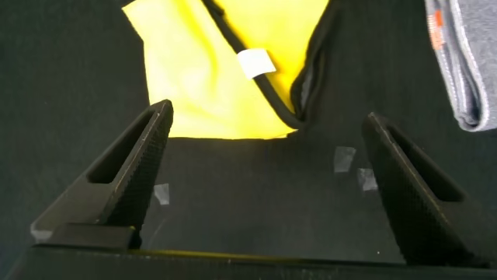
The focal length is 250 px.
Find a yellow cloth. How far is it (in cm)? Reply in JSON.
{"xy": [196, 77], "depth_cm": 19.9}
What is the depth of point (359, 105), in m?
0.246
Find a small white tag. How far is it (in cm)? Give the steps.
Location: (254, 59)
Endpoints: (241, 66), (269, 57)
Span in pixels = √((269 − 241)² + (66 − 57)²) = 29 px
Physical span ≈ 2.3 cm
Depth = focal length × physical span / span in pixels = 250 × 2.3 / 29 = 19.8 cm
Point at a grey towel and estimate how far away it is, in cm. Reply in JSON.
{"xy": [461, 19], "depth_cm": 21.5}
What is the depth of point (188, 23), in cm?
18.5
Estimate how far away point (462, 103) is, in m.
0.234
